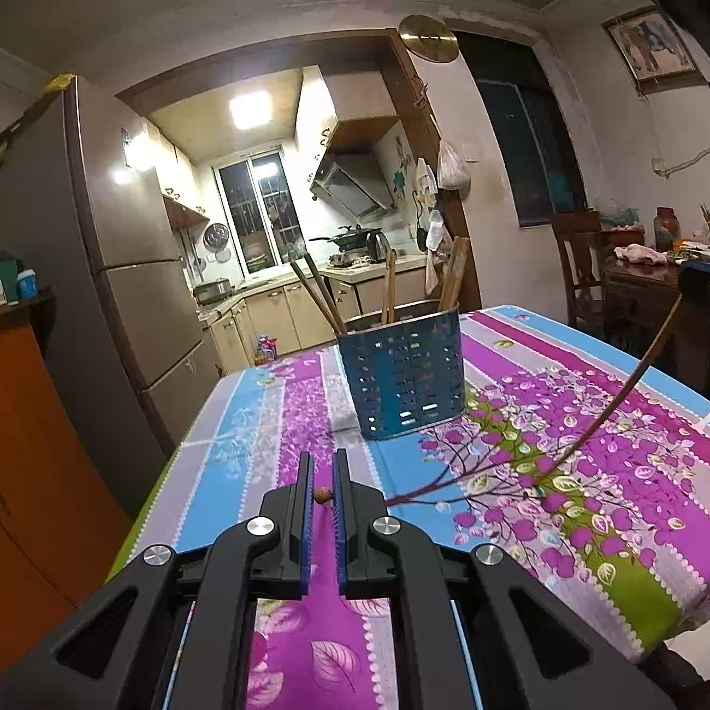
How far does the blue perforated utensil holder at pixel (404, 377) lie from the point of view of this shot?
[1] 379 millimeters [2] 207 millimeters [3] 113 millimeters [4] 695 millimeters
1
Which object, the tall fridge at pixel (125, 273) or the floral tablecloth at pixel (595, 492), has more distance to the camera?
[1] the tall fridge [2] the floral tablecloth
1
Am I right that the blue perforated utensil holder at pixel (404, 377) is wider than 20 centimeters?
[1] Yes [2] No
2
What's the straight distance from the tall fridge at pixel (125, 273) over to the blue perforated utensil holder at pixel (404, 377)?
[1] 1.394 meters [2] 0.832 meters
2
